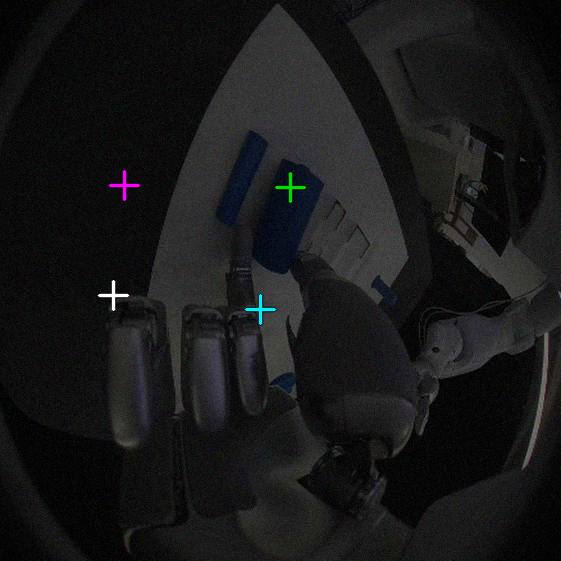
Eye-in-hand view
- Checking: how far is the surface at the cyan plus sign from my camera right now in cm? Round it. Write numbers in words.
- Eighteen centimetres.
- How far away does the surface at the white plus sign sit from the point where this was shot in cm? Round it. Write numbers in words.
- Ten centimetres.
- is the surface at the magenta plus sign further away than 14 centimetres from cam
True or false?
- False.
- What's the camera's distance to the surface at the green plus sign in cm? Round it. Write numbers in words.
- Eleven centimetres.
